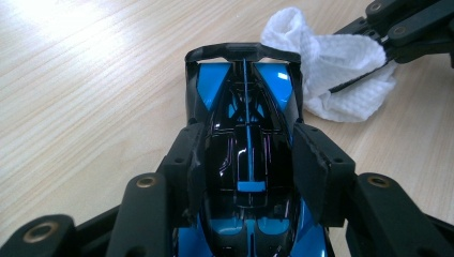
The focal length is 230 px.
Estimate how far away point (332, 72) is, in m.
0.131
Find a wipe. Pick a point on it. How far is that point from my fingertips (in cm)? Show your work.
Where the fingertips would meet: pixel (247, 144), depth: about 11.4 cm
Wipe: pixel (327, 69), depth: about 13.1 cm
Forward = object depth - fingertip depth = 13.1 - 11.4 = 1.7 cm
Right of the fingertips: about 4.7 cm
Down from the fingertips: about -4.1 cm
Total distance = sqrt(forward^2 + right^2 + down^2) = sqrt(1.7^2 + 4.7^2 + (-4.1)^2) = 6.5 cm
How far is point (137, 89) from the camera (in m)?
0.164
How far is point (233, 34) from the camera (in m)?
0.195
